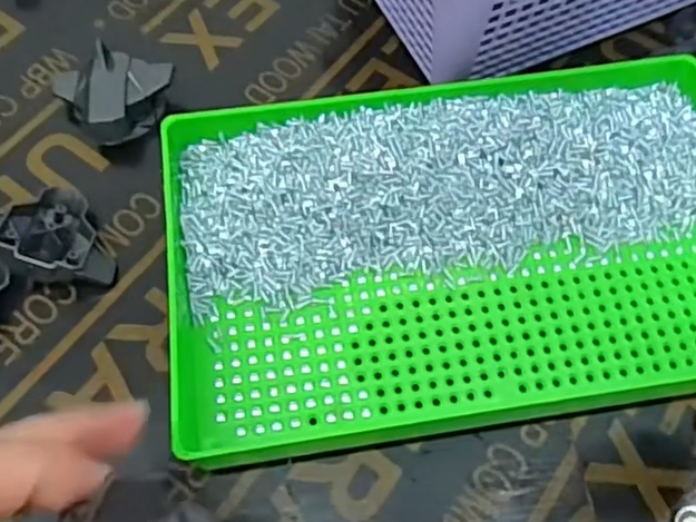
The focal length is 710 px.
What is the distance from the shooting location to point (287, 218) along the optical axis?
0.976 ft

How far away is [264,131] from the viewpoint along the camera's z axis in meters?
0.31

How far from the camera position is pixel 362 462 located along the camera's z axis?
281 millimetres

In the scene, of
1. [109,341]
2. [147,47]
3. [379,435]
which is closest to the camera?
[379,435]

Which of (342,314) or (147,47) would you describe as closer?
(342,314)

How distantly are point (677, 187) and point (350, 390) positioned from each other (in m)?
0.17

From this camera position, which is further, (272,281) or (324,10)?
(324,10)

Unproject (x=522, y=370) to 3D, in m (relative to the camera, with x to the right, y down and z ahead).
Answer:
(0.071, 0.044, 0.284)

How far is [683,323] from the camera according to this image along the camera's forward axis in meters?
0.29

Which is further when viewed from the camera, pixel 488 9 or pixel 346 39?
pixel 346 39

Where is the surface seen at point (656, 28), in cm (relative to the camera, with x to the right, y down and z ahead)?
(16.9, -12.8, 38.1)

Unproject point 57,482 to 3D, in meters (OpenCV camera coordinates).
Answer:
(-0.070, 0.054, 0.174)

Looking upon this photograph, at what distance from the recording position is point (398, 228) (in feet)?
0.99

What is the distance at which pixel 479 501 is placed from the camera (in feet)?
0.90

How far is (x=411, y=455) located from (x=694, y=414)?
11.7 centimetres

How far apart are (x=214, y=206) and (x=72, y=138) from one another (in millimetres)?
102

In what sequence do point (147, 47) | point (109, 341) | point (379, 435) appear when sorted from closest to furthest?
point (379, 435), point (109, 341), point (147, 47)

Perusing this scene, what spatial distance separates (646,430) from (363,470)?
0.380 ft

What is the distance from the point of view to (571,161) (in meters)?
0.30

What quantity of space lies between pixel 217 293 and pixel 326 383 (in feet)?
0.20

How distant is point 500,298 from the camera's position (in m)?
0.30

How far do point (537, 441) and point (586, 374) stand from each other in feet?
0.11

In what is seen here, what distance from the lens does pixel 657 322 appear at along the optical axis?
29.3 centimetres
